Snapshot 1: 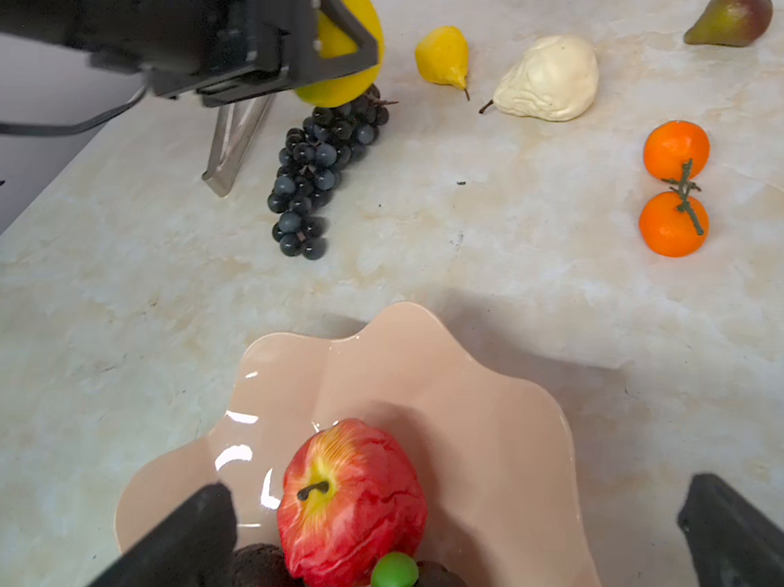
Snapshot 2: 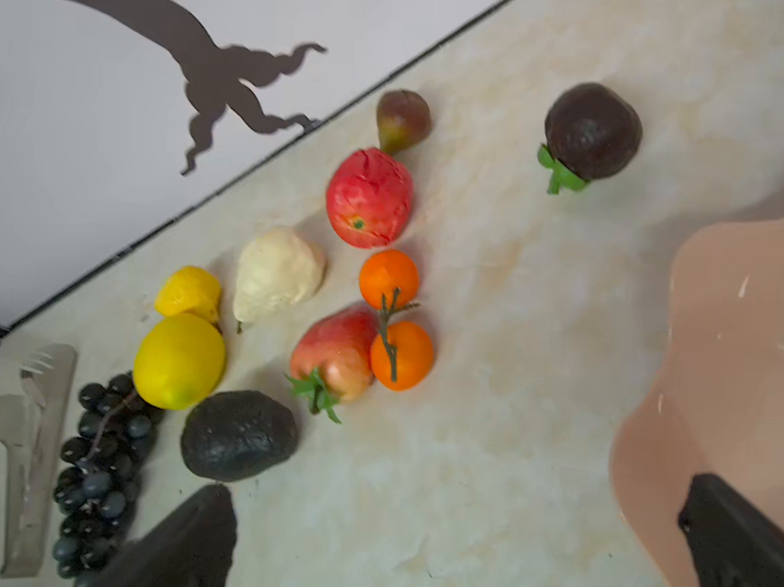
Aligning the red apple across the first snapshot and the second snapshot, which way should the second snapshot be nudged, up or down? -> Down.
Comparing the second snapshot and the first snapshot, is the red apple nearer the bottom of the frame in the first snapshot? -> Yes.
